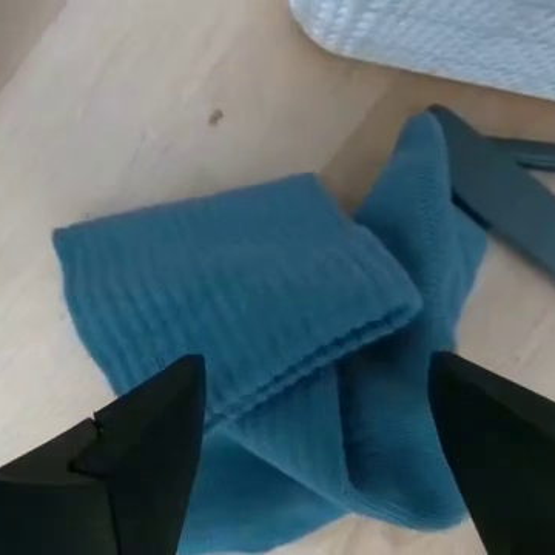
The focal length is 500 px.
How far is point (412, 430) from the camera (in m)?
0.125
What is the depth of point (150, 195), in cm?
16.6
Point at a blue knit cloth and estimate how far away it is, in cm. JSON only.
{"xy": [241, 276], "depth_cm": 13.1}
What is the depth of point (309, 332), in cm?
12.0
